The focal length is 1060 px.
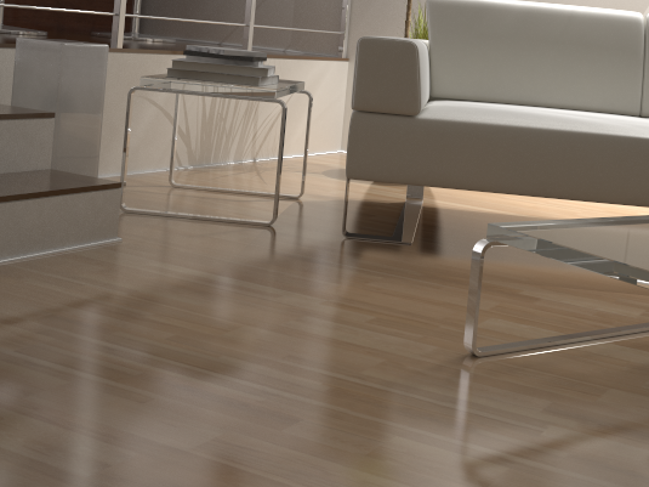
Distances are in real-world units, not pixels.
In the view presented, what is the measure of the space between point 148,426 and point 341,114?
11.7 ft

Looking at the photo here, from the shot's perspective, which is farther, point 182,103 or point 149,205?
point 182,103

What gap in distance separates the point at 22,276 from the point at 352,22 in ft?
9.58

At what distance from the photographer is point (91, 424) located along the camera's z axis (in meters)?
1.62

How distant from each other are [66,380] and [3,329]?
300mm

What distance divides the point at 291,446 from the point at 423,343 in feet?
1.94

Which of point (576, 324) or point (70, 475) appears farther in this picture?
point (576, 324)

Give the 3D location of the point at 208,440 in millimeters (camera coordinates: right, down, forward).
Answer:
(-160, 270, 1590)

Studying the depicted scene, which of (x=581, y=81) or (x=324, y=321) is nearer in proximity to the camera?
(x=324, y=321)

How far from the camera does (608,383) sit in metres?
1.95

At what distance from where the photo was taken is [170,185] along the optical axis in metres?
3.76

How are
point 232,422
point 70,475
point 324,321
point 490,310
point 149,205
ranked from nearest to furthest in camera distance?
1. point 70,475
2. point 232,422
3. point 324,321
4. point 490,310
5. point 149,205

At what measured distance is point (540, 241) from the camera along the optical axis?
1.91 meters

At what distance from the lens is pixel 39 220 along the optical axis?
259 centimetres

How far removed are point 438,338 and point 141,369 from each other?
60 cm

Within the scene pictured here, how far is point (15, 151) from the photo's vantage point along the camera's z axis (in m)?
2.81

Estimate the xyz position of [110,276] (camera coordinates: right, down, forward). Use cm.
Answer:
(-47, 6, 247)

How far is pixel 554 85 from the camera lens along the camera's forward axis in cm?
337

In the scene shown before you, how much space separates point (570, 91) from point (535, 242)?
1.58m

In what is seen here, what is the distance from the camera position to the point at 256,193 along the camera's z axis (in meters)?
3.69

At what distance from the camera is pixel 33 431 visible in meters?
1.59

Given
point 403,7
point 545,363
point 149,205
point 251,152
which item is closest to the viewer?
point 545,363

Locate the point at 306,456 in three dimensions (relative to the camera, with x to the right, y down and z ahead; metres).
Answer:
(-0.02, 0.29, 1.55)
